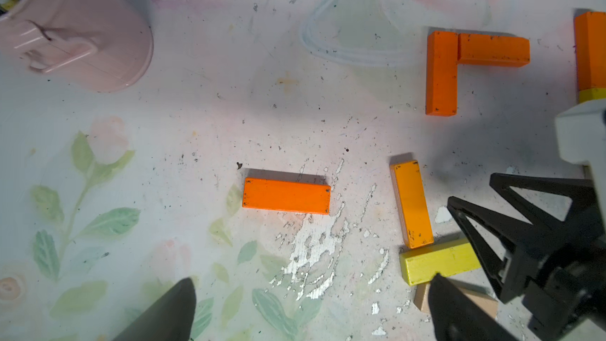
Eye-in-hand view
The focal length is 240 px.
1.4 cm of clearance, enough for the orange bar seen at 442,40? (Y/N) N
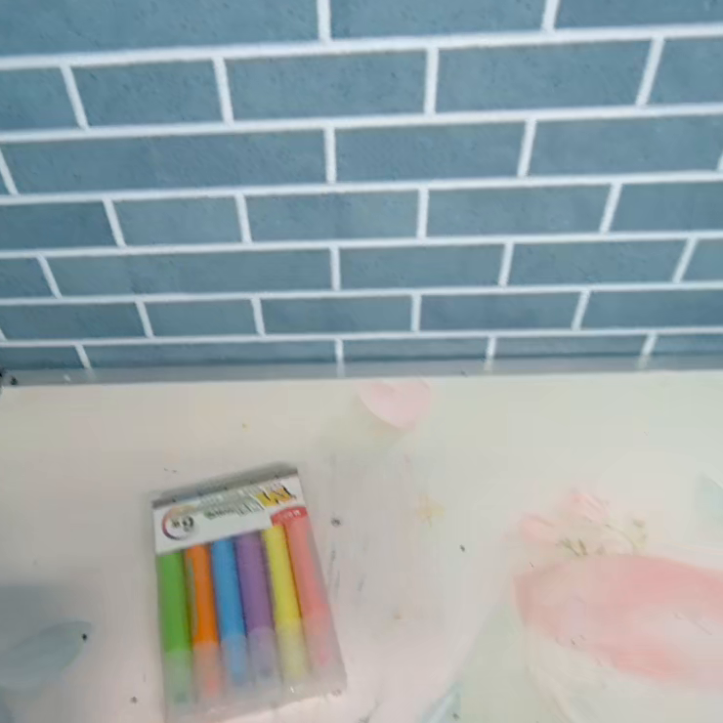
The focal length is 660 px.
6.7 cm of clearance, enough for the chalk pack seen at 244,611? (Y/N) N
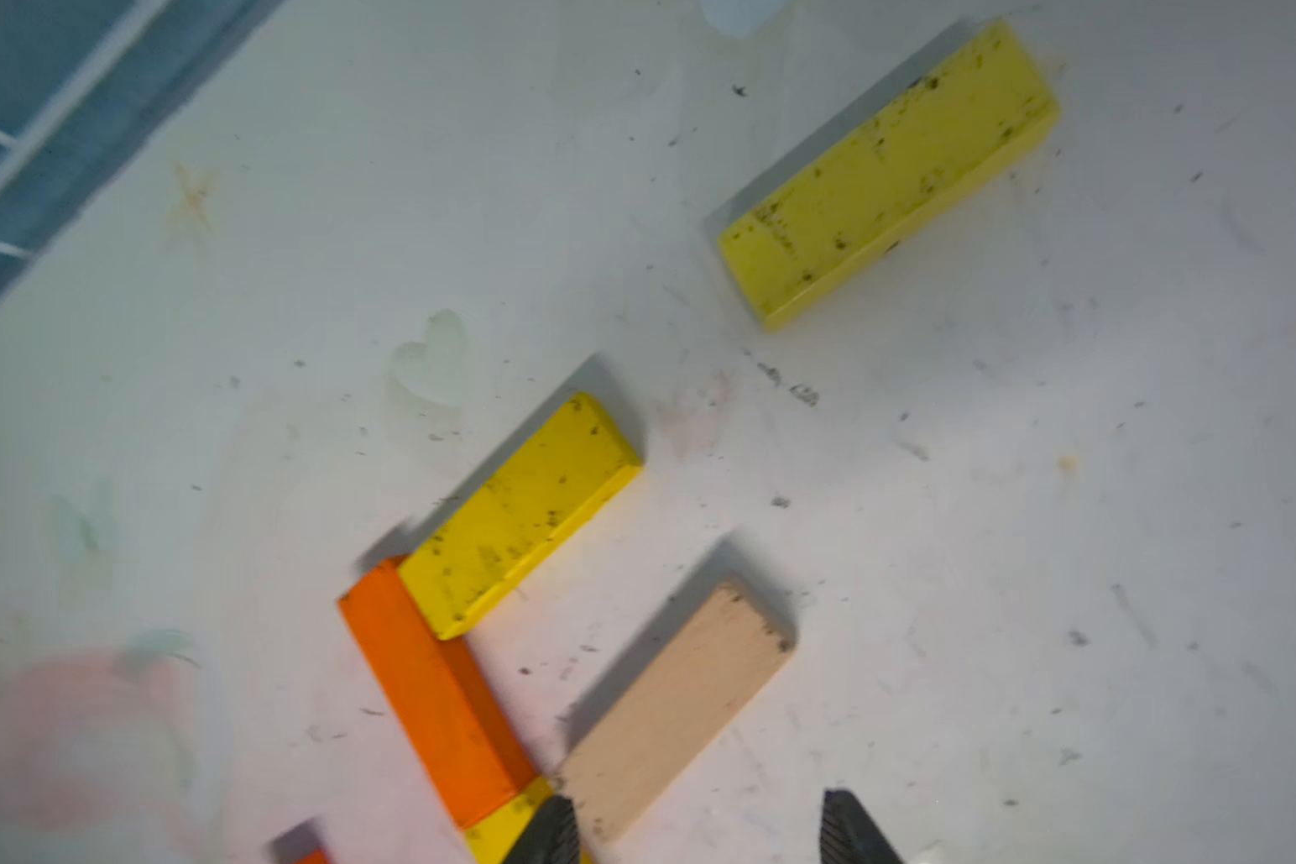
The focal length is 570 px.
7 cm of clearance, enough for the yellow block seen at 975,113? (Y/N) Y
